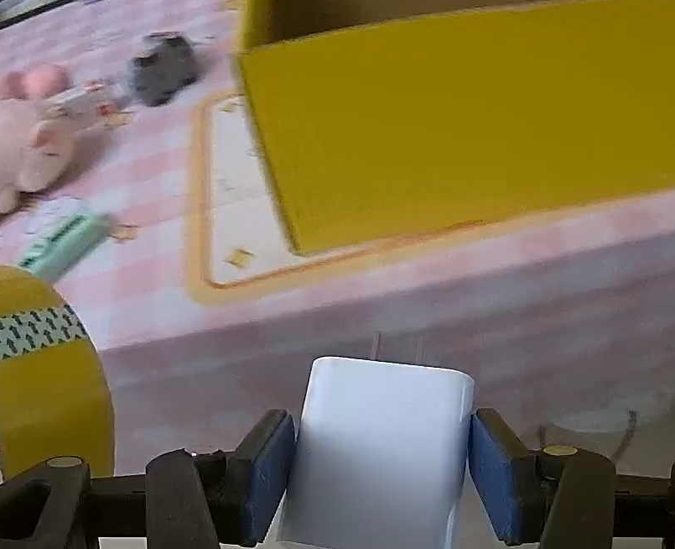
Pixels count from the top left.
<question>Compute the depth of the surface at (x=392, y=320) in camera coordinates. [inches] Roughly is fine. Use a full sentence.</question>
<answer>From the viewpoint of this photo, the surface at (x=392, y=320) is 12 in away.</answer>
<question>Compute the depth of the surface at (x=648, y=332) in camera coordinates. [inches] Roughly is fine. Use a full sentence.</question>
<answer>From the viewpoint of this photo, the surface at (x=648, y=332) is 13 in away.</answer>
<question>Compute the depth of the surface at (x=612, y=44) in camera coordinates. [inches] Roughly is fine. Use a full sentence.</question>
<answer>From the viewpoint of this photo, the surface at (x=612, y=44) is 9 in away.</answer>
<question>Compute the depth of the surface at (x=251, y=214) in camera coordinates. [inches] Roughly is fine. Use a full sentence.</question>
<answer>From the viewpoint of this photo, the surface at (x=251, y=214) is 14 in away.</answer>
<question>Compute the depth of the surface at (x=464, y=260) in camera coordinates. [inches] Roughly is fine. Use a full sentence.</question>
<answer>From the viewpoint of this photo, the surface at (x=464, y=260) is 12 in away.</answer>
